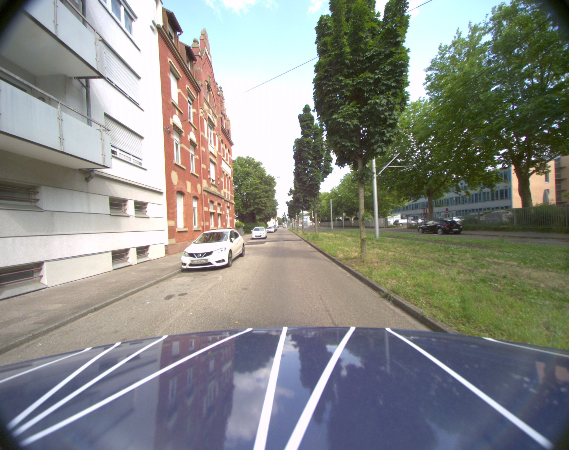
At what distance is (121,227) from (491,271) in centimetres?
1266

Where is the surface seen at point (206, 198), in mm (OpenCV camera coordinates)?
(-6584, -2390, 16685)

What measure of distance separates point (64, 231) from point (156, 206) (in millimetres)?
4599

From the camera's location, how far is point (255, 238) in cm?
2347

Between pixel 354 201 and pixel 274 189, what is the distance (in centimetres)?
1864

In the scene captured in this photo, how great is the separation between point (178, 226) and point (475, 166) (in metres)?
28.2

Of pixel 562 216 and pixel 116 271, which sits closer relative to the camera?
pixel 116 271

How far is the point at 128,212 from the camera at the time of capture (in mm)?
8429

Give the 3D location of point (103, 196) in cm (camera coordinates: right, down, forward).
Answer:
(-664, -110, 728)

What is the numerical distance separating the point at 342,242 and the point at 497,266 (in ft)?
30.1

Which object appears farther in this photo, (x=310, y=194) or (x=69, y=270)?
(x=310, y=194)

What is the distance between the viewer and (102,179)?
7187 mm

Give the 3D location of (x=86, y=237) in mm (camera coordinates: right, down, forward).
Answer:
(-6585, 329, 6593)

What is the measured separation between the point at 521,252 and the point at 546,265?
3151 millimetres

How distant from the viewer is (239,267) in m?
8.46

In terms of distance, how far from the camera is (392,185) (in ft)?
94.9

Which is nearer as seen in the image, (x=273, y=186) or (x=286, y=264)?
(x=286, y=264)

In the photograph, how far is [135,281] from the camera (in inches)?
257

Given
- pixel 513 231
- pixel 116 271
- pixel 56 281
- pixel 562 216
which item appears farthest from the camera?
pixel 513 231

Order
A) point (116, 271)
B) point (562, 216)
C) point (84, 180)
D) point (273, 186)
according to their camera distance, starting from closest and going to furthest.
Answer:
point (84, 180) < point (116, 271) < point (562, 216) < point (273, 186)

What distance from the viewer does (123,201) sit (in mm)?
8200

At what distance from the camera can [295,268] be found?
7.68 m

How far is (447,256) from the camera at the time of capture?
8.00 m
